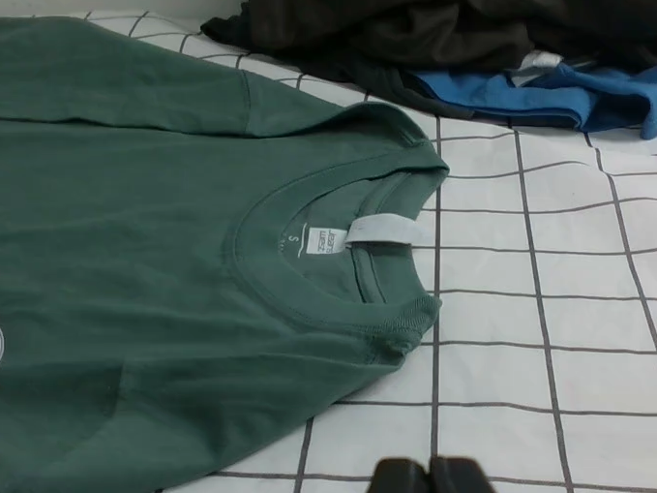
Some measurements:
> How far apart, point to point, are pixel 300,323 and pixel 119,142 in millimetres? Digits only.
219
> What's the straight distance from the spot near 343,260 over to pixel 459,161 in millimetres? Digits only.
126
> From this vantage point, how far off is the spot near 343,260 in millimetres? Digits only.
429
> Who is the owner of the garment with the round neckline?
The owner cannot be determined from this photo.
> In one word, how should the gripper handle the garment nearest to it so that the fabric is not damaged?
Gently
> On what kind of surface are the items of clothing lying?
A white cloth with dark grid lines
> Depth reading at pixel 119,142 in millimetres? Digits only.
545
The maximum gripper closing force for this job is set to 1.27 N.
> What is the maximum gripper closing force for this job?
The maximum gripper closing force for this job is 1.27 N.
